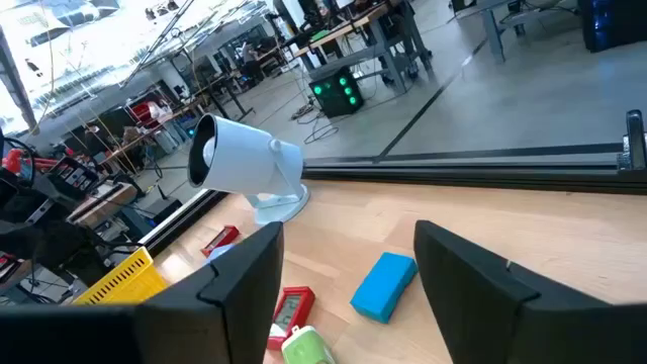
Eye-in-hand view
* **wrist-cam vertical offset from the gripper's centerline to the red clock near [290, 313] (cm):** down by 18
* **lateral move to align with the red clock near [290, 313] (cm):** left by 4
* **end effector approach offset of the red clock near [290, 313] (cm):** 16
